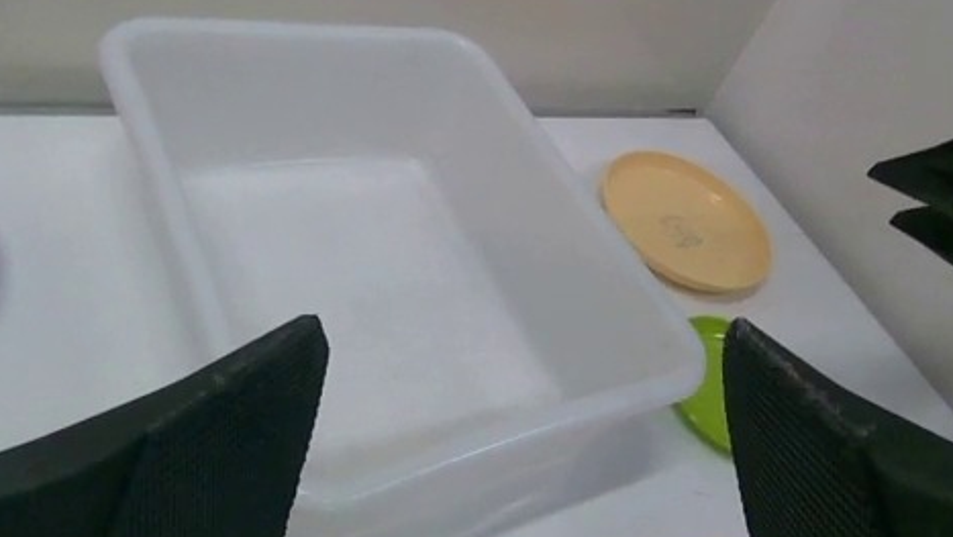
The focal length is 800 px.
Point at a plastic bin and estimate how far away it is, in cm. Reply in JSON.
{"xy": [358, 176], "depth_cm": 71.6}
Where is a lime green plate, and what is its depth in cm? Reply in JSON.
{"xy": [703, 415], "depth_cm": 67.3}
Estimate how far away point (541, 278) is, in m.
0.649
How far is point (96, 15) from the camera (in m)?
0.619
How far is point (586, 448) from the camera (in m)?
0.612
